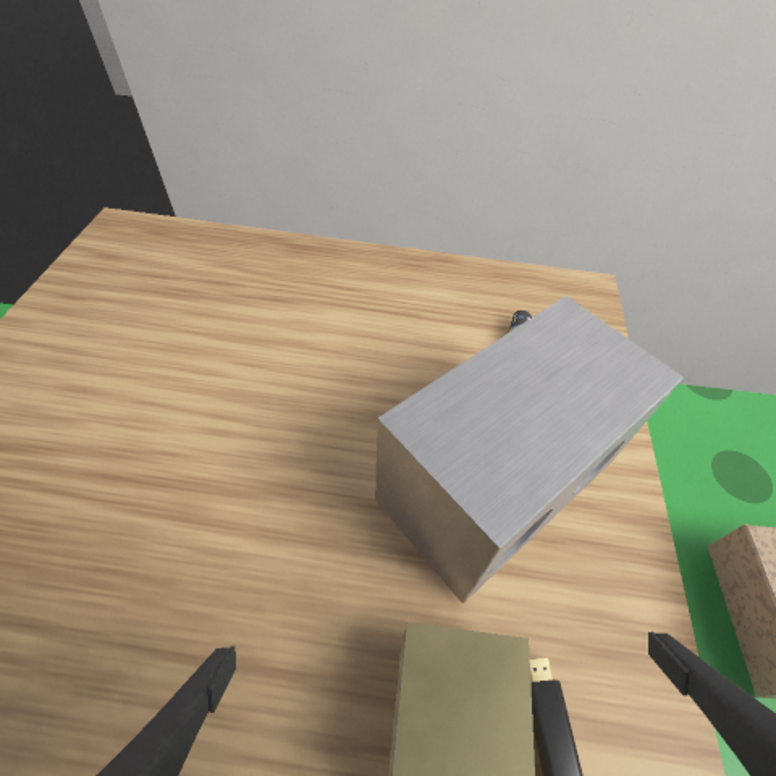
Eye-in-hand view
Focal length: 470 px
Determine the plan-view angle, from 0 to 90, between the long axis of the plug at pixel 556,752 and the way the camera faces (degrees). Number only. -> 6
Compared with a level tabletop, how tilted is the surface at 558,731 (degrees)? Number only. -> 1
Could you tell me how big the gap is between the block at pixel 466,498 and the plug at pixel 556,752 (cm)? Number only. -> 2.7
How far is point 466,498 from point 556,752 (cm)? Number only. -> 8.8
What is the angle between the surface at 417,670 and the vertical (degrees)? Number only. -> 90
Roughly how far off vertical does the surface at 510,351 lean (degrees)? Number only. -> 90
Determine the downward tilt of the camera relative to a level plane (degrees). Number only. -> 53
